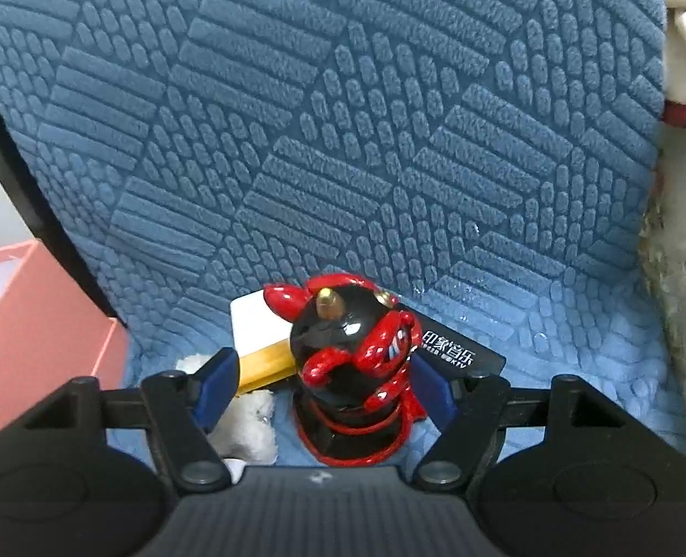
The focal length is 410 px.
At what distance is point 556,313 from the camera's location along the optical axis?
8.39 inches

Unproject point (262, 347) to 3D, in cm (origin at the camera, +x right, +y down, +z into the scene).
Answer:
(-4.5, 3.9, 22.2)

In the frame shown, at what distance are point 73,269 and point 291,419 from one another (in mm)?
173

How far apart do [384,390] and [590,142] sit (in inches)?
5.86

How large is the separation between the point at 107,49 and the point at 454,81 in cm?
16.0

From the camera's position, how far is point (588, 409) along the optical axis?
7.5 cm

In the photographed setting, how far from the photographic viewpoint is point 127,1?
0.427ft

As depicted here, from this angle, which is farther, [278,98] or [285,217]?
[285,217]

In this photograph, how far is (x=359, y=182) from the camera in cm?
19.3

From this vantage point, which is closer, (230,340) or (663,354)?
(663,354)

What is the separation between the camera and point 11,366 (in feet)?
0.556

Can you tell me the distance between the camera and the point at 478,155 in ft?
0.577

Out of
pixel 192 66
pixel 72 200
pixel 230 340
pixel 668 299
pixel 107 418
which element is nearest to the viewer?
pixel 107 418

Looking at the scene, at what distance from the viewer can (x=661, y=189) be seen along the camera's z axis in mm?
170

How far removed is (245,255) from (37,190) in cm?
14.2

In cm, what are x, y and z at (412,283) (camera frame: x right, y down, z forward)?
(4.0, 0.3, 23.5)

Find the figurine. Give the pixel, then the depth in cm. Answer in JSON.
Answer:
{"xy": [349, 358], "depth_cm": 14.8}

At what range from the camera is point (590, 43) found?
0.128 metres

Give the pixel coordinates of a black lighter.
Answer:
[458,355]
